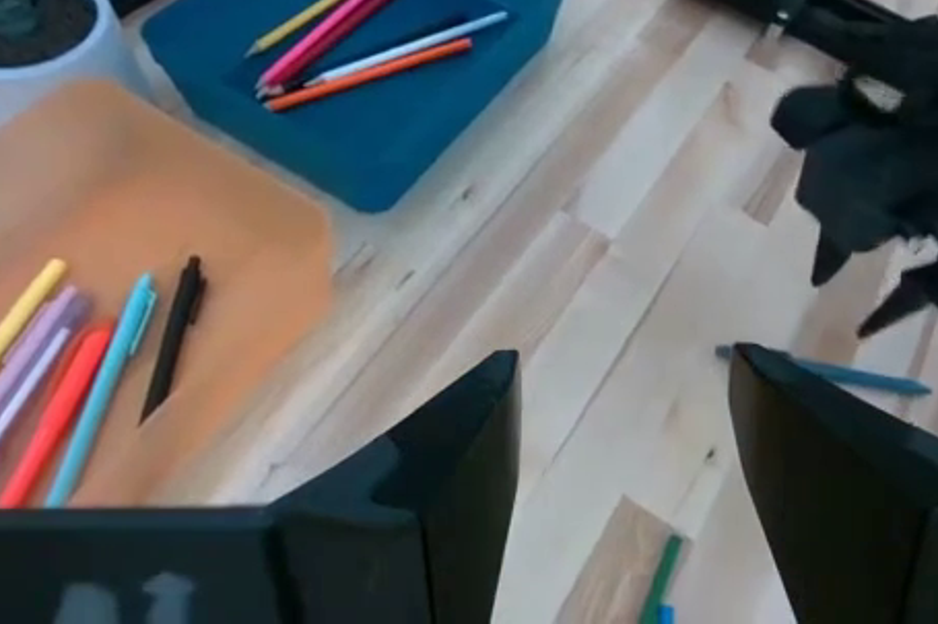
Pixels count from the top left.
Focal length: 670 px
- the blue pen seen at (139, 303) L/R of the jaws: left
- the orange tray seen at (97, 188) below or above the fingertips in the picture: above
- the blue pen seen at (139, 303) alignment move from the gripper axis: 0.252 metres to the left, 0.097 metres down
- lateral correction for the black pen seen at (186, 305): left
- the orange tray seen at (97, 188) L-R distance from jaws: 0.302 metres to the left
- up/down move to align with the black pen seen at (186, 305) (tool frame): 0.101 metres down
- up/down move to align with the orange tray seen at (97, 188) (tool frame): 0.044 metres down
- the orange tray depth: 0.415 metres
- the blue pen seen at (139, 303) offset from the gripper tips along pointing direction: 0.249 metres
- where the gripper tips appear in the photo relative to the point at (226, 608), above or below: above
